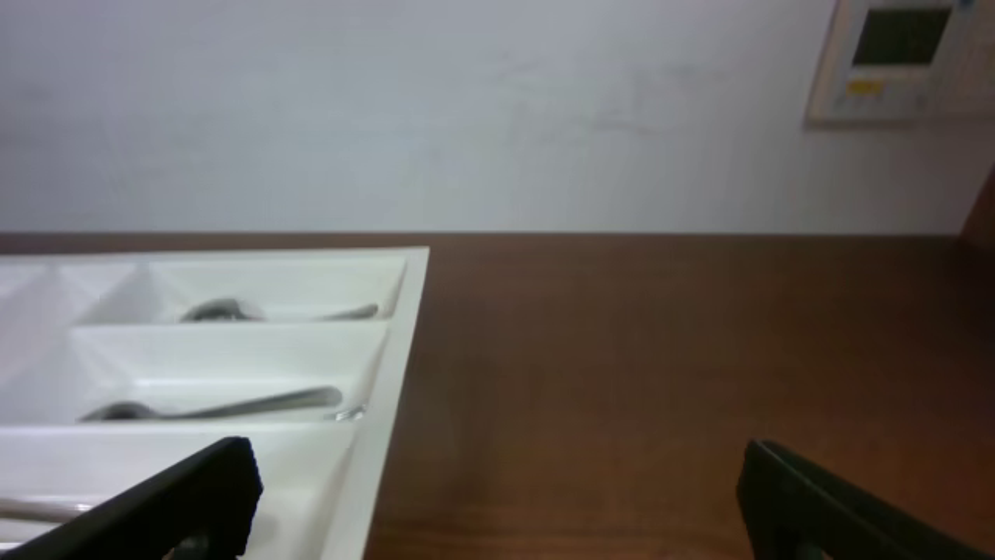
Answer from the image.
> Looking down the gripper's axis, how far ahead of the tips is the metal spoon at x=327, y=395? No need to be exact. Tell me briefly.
9 inches in the pointing direction.
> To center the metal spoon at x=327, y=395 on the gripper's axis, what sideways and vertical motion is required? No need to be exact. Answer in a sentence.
The gripper should go 5 inches to the left and 6 inches down.
